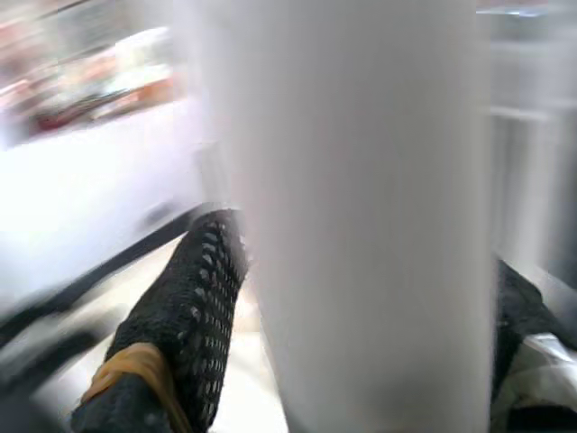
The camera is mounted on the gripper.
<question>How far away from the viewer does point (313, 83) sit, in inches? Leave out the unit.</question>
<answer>2.0</answer>
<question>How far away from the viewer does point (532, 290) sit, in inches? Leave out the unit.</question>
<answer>2.7</answer>
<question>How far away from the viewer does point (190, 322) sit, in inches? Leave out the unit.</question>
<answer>2.4</answer>
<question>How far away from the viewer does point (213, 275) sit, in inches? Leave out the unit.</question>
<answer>2.7</answer>
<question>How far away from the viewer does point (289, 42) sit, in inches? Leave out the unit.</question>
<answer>1.9</answer>
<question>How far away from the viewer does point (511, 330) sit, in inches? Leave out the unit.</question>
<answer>2.5</answer>
